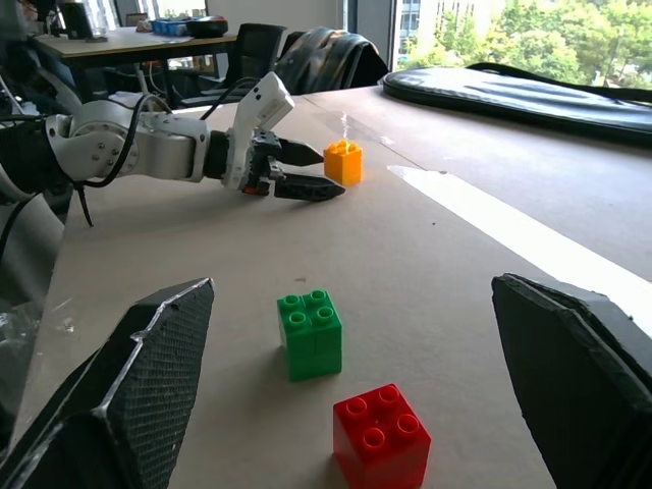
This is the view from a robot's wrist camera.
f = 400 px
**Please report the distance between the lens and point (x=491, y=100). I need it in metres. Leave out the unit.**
0.622

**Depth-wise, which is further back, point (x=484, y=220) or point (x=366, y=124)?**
point (x=366, y=124)

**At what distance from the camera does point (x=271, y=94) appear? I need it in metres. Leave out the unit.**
0.367

